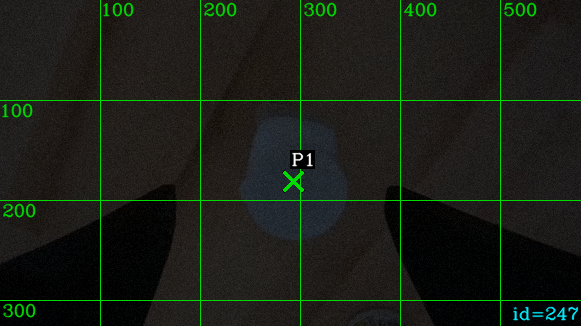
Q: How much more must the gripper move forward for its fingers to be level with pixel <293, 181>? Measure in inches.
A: 0.6
